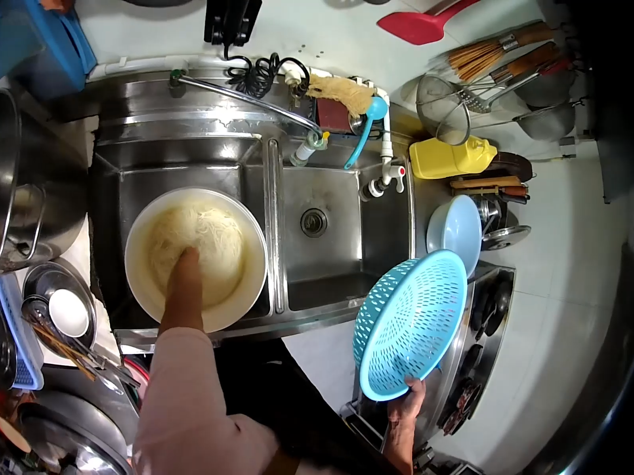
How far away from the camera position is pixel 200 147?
0.714 meters

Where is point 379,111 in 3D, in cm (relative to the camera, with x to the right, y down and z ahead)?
(15.6, -29.5, 50.9)

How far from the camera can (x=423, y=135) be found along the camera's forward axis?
764 millimetres

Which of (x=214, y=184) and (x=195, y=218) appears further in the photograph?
(x=214, y=184)

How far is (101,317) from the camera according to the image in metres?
0.380

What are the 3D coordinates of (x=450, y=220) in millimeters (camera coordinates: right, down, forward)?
(574, -73, 928)

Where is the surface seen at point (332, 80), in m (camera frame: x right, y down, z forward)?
(0.040, -0.306, 0.404)

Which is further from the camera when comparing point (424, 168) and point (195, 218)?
point (424, 168)

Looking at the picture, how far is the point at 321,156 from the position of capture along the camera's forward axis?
3.267 feet

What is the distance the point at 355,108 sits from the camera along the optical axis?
479 mm

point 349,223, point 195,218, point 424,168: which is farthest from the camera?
point 349,223

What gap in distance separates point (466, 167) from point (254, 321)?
0.745m

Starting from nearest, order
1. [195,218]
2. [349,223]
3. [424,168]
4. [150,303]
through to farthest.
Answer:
[150,303] → [195,218] → [424,168] → [349,223]

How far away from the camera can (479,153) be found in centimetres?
55.8

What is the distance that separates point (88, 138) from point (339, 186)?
35.58 inches

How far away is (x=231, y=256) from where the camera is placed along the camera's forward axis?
60.1 cm

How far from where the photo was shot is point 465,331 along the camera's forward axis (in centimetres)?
114.5

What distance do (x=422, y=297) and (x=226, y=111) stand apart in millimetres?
644

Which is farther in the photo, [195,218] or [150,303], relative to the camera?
[195,218]

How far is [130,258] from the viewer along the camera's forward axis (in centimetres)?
37.7

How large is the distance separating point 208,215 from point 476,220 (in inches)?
39.25

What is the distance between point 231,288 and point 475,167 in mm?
807

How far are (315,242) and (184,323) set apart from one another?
0.712m
